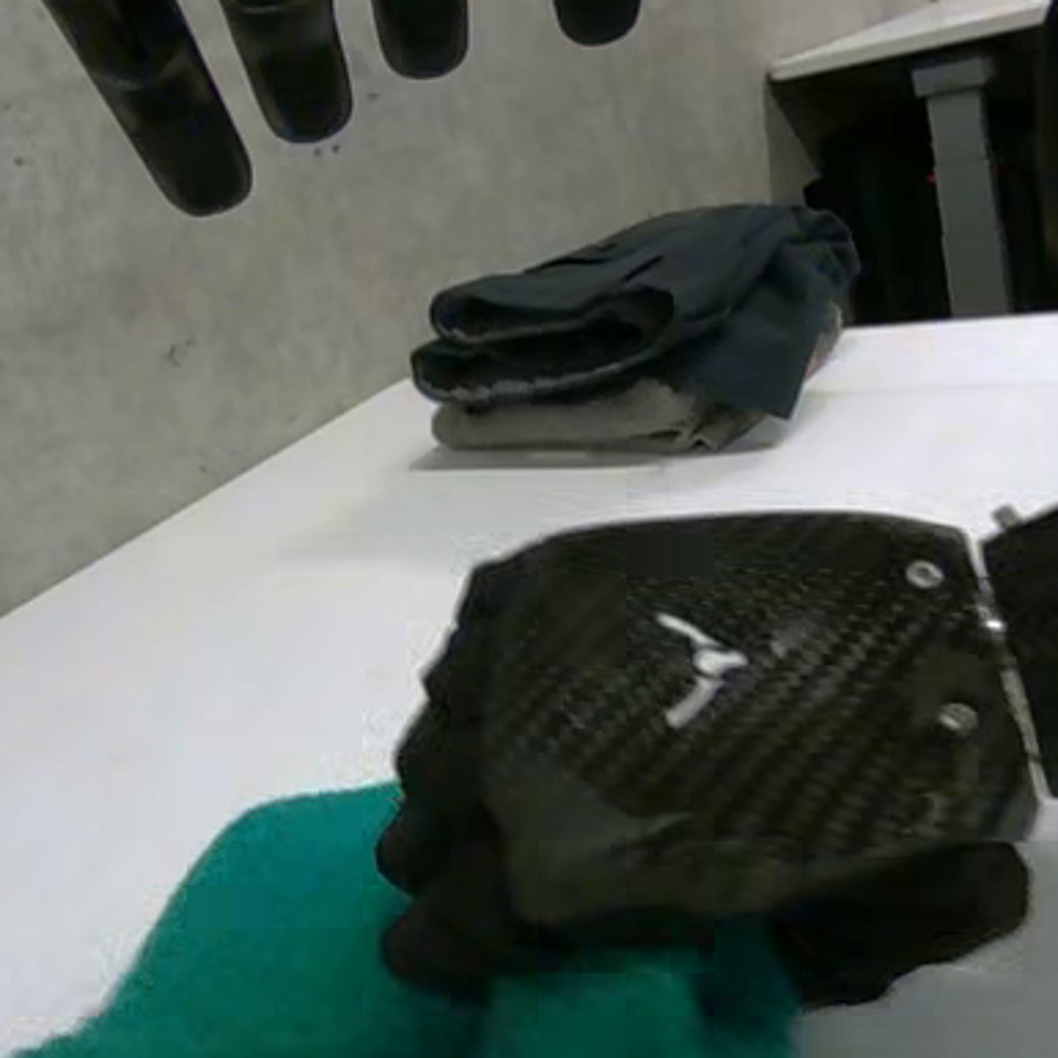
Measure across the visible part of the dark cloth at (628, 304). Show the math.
Physical size ~ 23.9 cm
Edges: (437, 298), (830, 312)
Size in the image = sqrt((830 - 437)**2 + (312 - 298)**2) = 393 px
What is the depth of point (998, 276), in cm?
172.6
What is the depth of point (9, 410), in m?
0.695
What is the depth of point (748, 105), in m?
1.675
